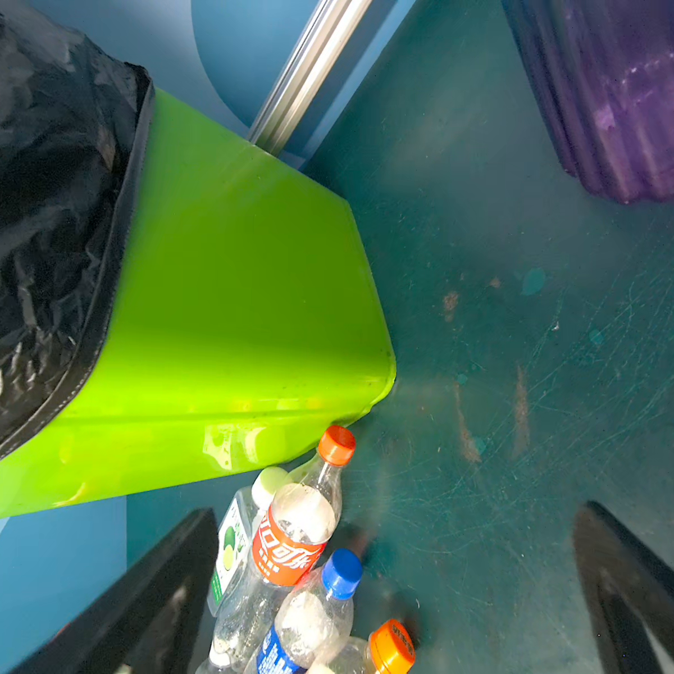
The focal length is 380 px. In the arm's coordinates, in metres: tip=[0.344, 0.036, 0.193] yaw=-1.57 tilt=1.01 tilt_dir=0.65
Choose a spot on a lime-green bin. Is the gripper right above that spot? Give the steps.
Lime-green bin: at (247, 349)
Going straight down, the gripper lands at: (594, 466)
Offset right in the image ≈ -0.146 m
Offset up in the image ≈ 0.065 m
Image right, in the arm's axes = (cos(yaw), sin(yaw)) = (cos(-1.57), sin(-1.57)) = (0.001, -1.000)
Image up, in the arm's axes = (-sin(yaw), cos(yaw)) = (1.000, 0.001)
Move = offset right * image right + offset up * image up = -0.146 * (0.001, -1.000) + 0.065 * (1.000, 0.001) = (0.065, 0.146) m
Target = tip + move = (0.344, 0.036) + (0.065, 0.146) = (0.409, 0.182) m
Distance to move = sqrt(0.065^2 + 0.146^2) = 0.160 m
Lined up (within 0.02 m)? 0.160 >= 0.02, so no
